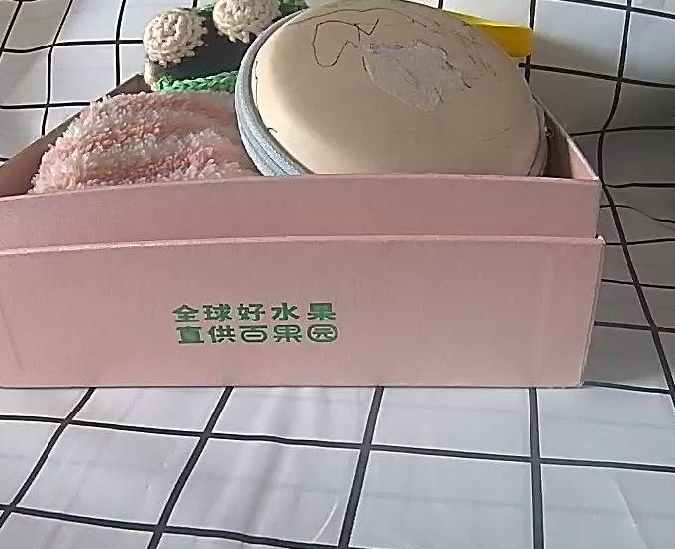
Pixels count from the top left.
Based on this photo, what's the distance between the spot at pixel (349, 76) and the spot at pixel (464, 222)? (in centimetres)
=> Taking depth into account, the spot at pixel (349, 76) and the spot at pixel (464, 222) are 6.0 cm apart.
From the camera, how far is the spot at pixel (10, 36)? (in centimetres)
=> The range from the camera to the spot at pixel (10, 36) is 43.4 cm.
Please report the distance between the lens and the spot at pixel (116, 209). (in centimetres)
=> Seen from the camera, the spot at pixel (116, 209) lies at a depth of 20.4 cm.
